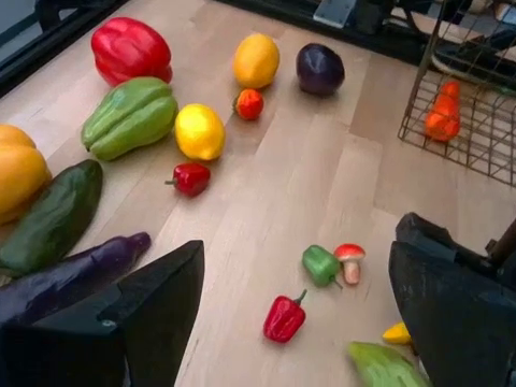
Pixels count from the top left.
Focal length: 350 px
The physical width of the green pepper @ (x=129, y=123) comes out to 6.4 cm.
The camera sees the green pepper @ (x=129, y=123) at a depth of 33.9 cm.
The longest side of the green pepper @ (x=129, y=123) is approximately 9.7 cm.
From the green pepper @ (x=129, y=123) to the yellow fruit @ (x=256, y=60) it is 17.9 cm.
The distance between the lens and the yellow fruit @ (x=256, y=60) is 42.9 cm.
